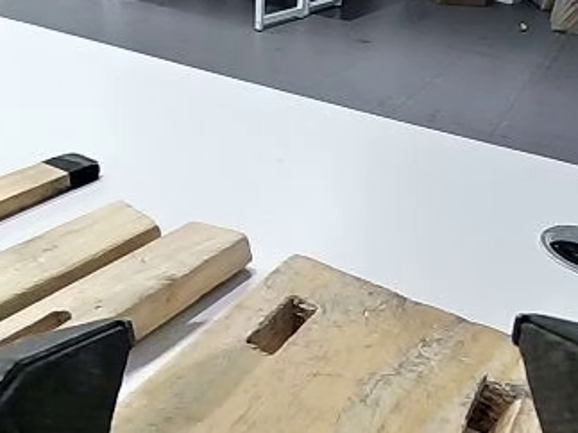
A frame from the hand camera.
Give me the range from the camera to the point at (351, 351). Answer: 207 mm
Does the camera see the point at (136, 93) from a shorter distance than the point at (161, 306)? Answer: no
Hey, which is nearer the camera, the point at (444, 340) or the point at (183, 212)? Answer: the point at (444, 340)
distance the point at (351, 351) and the point at (161, 306) Answer: 90 mm
